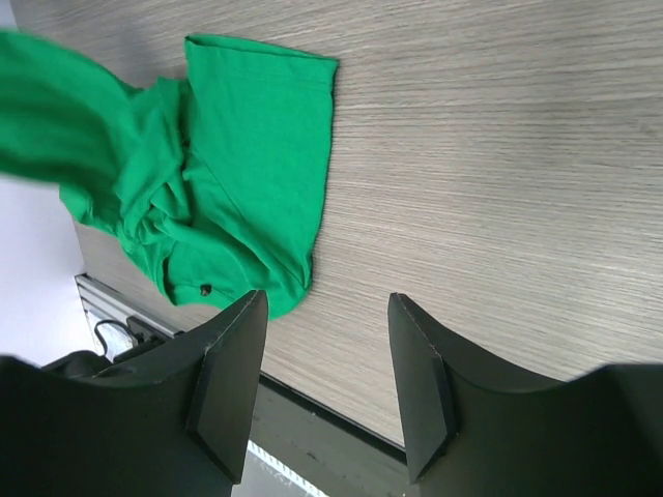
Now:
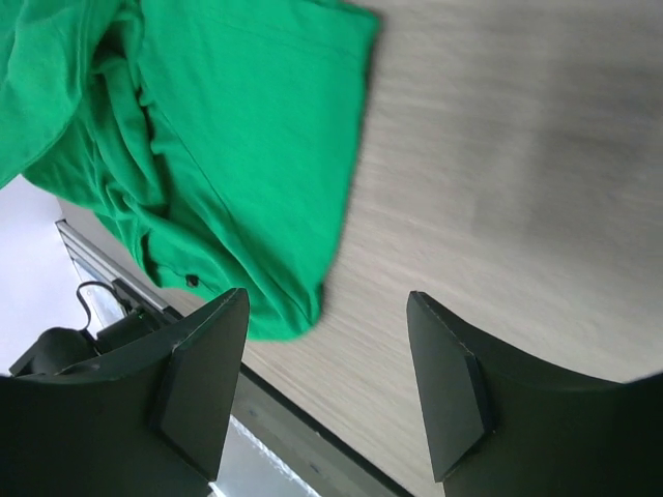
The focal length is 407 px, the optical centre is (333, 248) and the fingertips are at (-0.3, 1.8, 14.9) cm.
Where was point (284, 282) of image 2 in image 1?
[283, 259]
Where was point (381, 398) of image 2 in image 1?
[362, 347]
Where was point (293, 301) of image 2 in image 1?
[291, 273]
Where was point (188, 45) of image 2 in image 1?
[217, 96]
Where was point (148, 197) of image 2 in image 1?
[178, 212]
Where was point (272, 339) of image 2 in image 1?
[276, 316]
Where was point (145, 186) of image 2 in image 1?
[176, 205]
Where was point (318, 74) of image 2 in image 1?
[303, 99]
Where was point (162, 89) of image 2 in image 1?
[196, 129]
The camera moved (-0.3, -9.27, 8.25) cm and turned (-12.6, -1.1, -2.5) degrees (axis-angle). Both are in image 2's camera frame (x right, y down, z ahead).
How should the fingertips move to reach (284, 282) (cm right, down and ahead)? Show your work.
In image 1: (283, 259)
Lens distortion: small
Corrected for the turn = (283, 259) rotated by (12.6, 1.1, 2.5) degrees = (292, 167)
Parallax in y = 167 - 282 = -115 px
Pixels from centre = 167 - 248 = -81 px
Depth = (focal length × move down - pixels from centre × move ahead) / parallax = (407 × (-9.27) - (-81) × 8.25) / (-115) = (-3772.89 - (-668.25)) / (-115) = -3104.64 / (-115) = 27.0 cm
Right of the camera = (x - centre x) × depth / focal length = (284 - 333) × 27.0 / 407 = -3.3 cm
Down from the camera = (y - centre y) × depth / focal length = (282 - 248) × 27.0 / 407 = 2.3 cm
From the fingertips = (right, down, depth) - fingertips = (-3.3, 2.3, 27.0) - (-0.3, 1.8, 14.9) = (-3.0, 0.5, 12.1) cm
Would closing now pinch that exact spot? no
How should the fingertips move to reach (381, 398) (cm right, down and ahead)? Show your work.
In image 1: (362, 347)
Lens distortion: small
Corrected for the turn = (362, 347) rotated by (12.6, 1.1, 2.5) degrees = (367, 257)
Parallax in y = 257 - 398 = -141 px
Pixels from centre = 257 - 248 = 9 px
Depth = (focal length × move down - pixels from centre × move ahead) / parallax = (407 × (-9.27) - 9 × 8.25) / (-141) = (-3772.89 - 74.25) / (-141) = -3847.14 / (-141) = 27.3 cm
Right of the camera = (x - centre x) × depth / focal length = (381 - 333) × 27.3 / 407 = 3.2 cm
Down from the camera = (y - centre y) × depth / focal length = (398 - 248) × 27.3 / 407 = 10.1 cm
From the fingertips = (right, down, depth) - fingertips = (3.2, 10.1, 27.3) - (-0.3, 1.8, 14.9) = (3.5, 8.3, 12.4) cm
Would closing now pinch that exact spot? no
